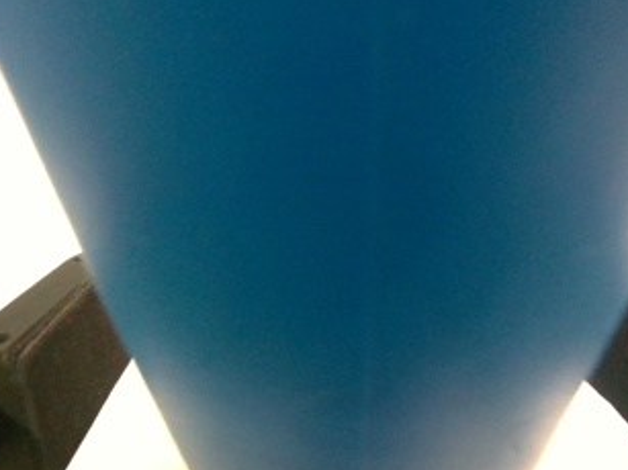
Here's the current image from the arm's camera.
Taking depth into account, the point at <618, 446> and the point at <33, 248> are 19.1 cm apart.
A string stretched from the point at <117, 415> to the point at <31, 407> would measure 6.0 cm.
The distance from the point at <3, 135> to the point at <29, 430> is 23.4 cm.
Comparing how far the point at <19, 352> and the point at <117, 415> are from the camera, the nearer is the point at <19, 352>.
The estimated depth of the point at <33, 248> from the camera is 16.4 cm.
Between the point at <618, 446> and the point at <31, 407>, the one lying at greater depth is the point at <618, 446>.
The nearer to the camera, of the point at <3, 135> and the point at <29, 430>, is the point at <29, 430>.
